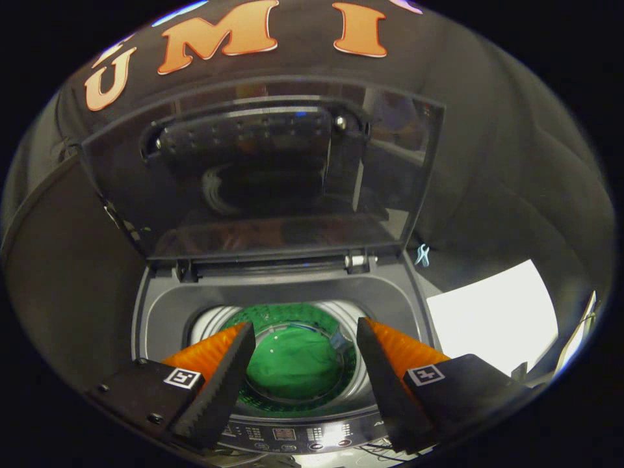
Between the top-loading washing machine located at x=164, y=312 and the small pale blue clip located at x=422, y=255, the one more in the foreground is the top-loading washing machine.
Seen from the camera, point x=153, y=134 lies at a depth of 5.2 inches.
Point x=166, y=277 appears at a camera distance of 9.2 inches.
Relative to the camera, point x=351, y=205 sits at a depth of 8.7 inches.
Of the pair point x=409, y=149 and point x=149, y=246, the one farther out is point x=149, y=246.
Point x=460, y=340 appears at a camera distance of 10.0 inches.
Seen from the camera, point x=162, y=259 lies at a depth of 9.2 inches.
Taking depth into account, the top-loading washing machine located at x=164, y=312 and point x=149, y=246 are 4.1 inches apart.
